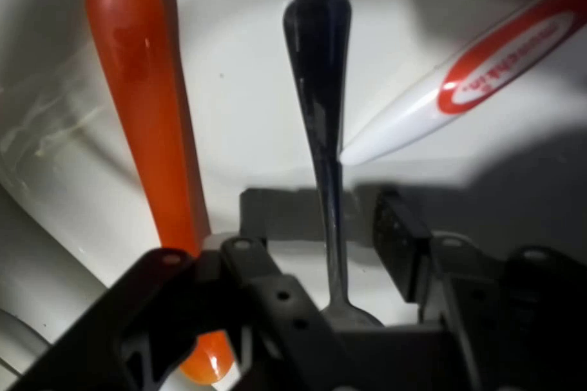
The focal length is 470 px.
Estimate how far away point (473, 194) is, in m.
0.167
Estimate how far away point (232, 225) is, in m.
0.179
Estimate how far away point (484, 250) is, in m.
0.178
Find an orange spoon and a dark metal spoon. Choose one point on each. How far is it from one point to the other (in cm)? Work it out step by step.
Orange spoon: pixel (135, 38), depth ≈ 13.9 cm
Dark metal spoon: pixel (318, 11), depth ≈ 13.9 cm
Difference in the image plane ≈ 5.4 cm
Depth difference = 13.9 - 13.9 = 0.0 cm
Distance = sqrt(difference in the image plane^2 + depth difference^2) = sqrt(5.4^2 + 0.0^2) = 5.4 cm
